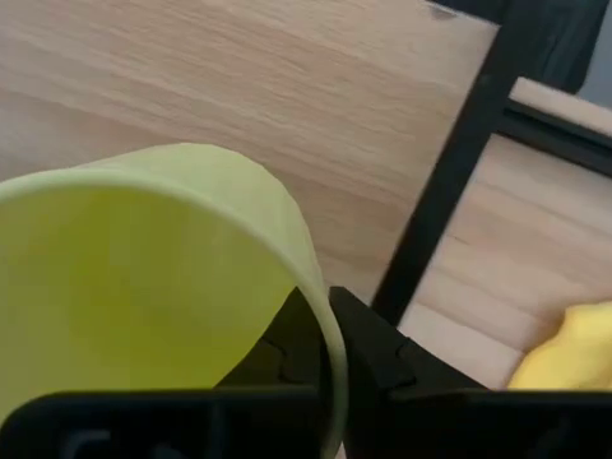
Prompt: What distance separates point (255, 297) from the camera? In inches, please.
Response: Its depth is about 6 inches.

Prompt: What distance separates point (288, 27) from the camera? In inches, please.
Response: Its depth is about 7 inches.

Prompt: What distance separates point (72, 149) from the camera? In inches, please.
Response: Its depth is about 7 inches.

